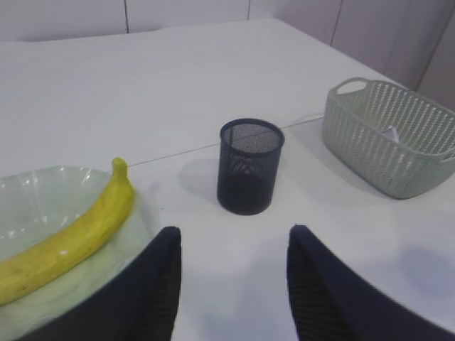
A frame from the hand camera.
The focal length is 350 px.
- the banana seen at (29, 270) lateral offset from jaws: left 19.8 cm
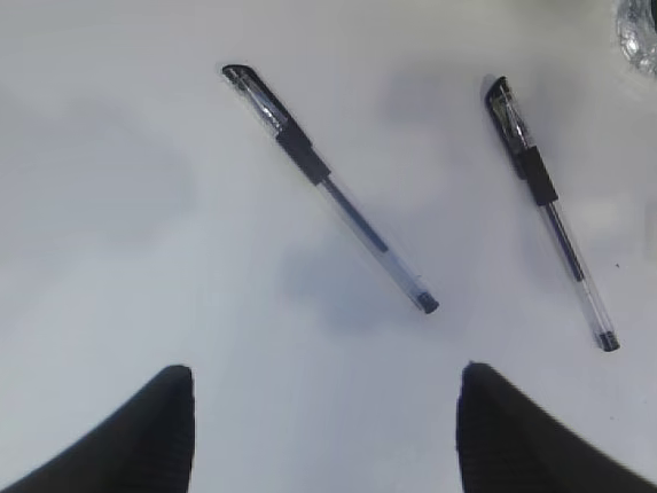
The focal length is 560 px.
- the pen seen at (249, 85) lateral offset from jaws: left 3.5 cm
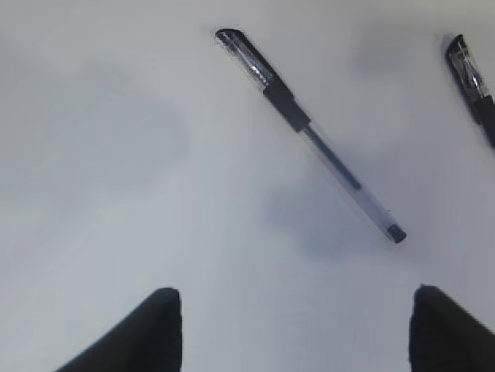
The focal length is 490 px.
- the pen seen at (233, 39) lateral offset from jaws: left 3.3 cm
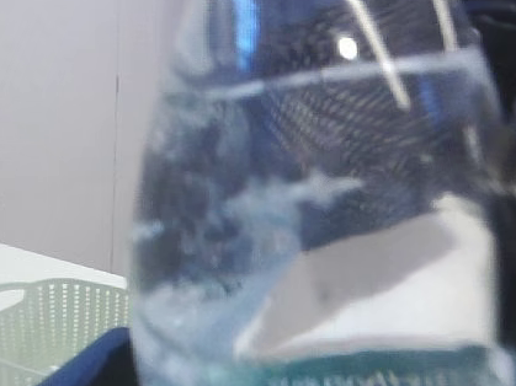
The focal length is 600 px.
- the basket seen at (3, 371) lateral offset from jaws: left 23.6 cm
